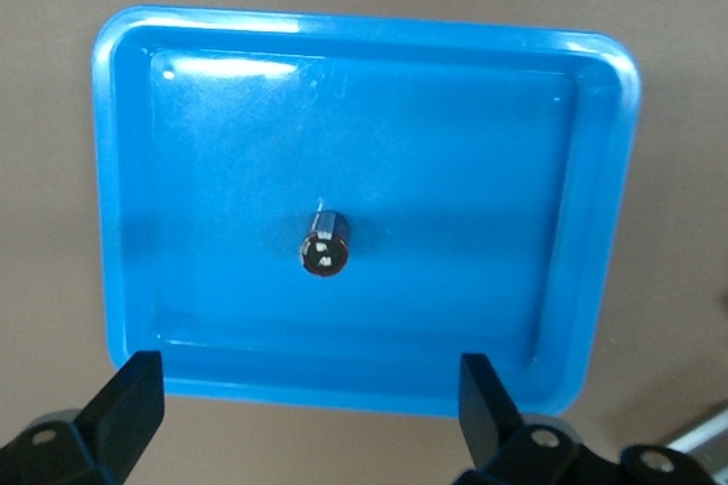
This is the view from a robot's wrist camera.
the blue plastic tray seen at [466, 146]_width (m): 0.333
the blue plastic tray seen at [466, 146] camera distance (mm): 342
